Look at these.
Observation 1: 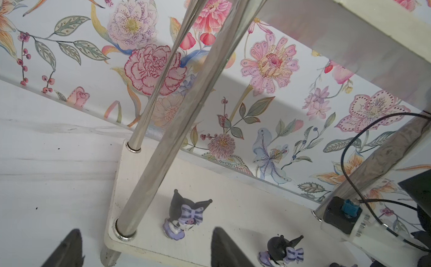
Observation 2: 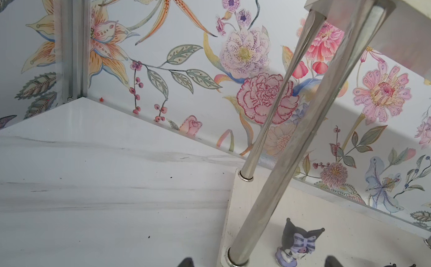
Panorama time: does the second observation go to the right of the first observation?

No

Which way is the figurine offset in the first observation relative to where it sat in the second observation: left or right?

Left

